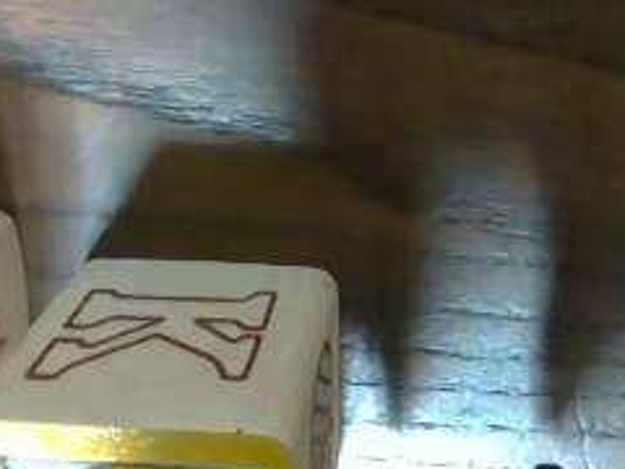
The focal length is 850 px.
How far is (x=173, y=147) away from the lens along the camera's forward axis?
0.10m

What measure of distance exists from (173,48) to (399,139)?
0.03 meters

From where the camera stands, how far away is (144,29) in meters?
0.09

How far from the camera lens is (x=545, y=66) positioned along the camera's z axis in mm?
84

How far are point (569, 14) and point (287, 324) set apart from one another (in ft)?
0.14

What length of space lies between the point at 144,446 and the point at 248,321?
1.7cm

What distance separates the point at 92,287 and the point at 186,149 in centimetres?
1.8

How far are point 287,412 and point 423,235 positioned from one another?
0.089 feet

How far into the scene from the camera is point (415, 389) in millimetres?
103

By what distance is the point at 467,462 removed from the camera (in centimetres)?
10.6

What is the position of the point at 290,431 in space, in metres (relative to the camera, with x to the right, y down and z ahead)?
(-0.002, 0.018, 0.077)

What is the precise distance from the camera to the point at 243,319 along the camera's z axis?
89mm

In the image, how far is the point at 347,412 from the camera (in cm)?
10.6

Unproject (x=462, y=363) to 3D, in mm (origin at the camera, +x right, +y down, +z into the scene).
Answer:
(18, 16, 100)

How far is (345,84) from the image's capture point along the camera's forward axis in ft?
0.29

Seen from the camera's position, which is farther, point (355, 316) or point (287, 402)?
point (355, 316)

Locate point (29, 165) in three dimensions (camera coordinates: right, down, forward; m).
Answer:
(-0.030, -0.008, 0.098)

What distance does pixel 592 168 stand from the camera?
0.09 m

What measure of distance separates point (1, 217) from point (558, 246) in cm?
6.2

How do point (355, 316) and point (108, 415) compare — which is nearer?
point (108, 415)
